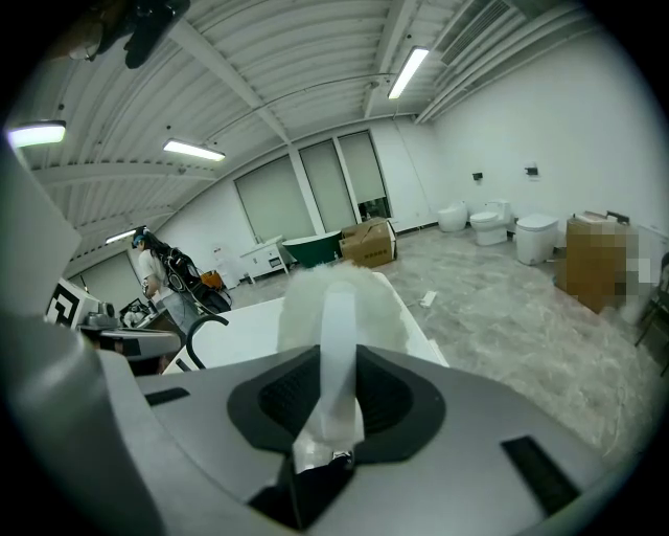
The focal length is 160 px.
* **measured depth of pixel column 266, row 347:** 113 centimetres
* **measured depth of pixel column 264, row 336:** 112 centimetres
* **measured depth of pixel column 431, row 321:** 116 centimetres
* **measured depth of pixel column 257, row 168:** 315 centimetres
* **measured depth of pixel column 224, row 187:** 321 centimetres
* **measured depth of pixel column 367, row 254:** 234 centimetres
